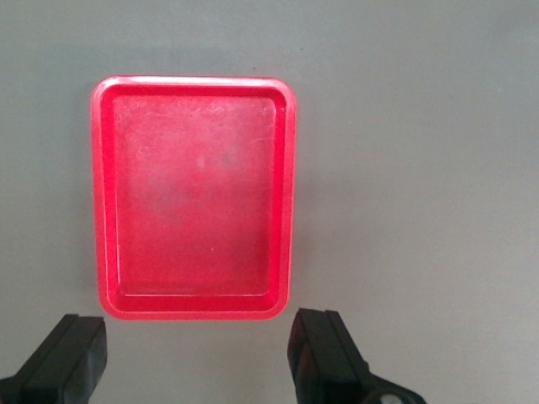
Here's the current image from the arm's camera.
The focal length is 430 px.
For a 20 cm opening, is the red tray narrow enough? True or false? False
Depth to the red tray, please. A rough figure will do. 59 cm
